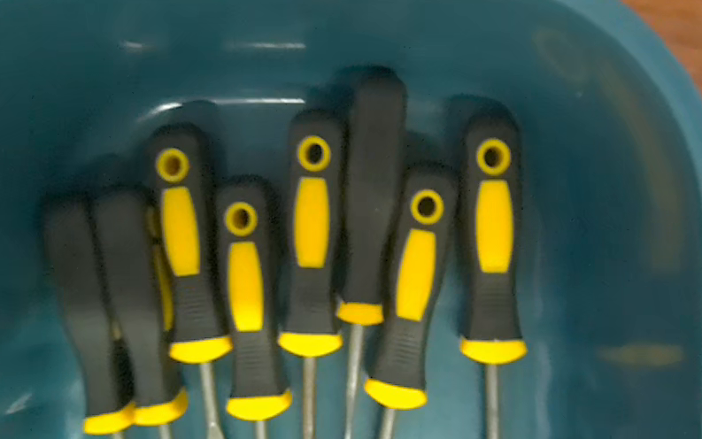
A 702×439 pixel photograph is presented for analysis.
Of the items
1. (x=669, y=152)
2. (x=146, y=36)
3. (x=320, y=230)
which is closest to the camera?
(x=669, y=152)

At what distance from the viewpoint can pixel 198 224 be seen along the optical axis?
0.521 ft

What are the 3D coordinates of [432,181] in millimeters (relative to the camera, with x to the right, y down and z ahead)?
(21, -9, 157)

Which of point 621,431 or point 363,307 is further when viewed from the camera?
point 363,307

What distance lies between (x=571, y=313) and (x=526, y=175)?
37mm

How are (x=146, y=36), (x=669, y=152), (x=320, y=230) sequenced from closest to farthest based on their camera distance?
(x=669, y=152) → (x=146, y=36) → (x=320, y=230)

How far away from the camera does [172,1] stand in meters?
0.117

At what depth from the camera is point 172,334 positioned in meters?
0.162

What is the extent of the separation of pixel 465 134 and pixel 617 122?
0.143 ft

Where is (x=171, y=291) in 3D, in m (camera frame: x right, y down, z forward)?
(-0.049, 0.018, 0.162)

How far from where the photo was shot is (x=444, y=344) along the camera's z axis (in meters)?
0.172

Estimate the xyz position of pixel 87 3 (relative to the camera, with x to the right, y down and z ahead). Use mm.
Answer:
(-53, -40, 116)

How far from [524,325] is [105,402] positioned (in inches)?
4.55

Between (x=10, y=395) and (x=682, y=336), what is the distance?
6.19 inches

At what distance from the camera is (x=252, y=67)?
0.157m

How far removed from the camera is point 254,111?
0.171 m

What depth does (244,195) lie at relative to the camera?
0.158m

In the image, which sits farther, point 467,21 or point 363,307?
point 363,307

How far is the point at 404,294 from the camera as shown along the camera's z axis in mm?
158

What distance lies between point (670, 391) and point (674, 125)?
48 mm

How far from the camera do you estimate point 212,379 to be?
17.2 centimetres

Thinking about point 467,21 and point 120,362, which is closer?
point 467,21

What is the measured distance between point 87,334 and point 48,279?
0.020 m
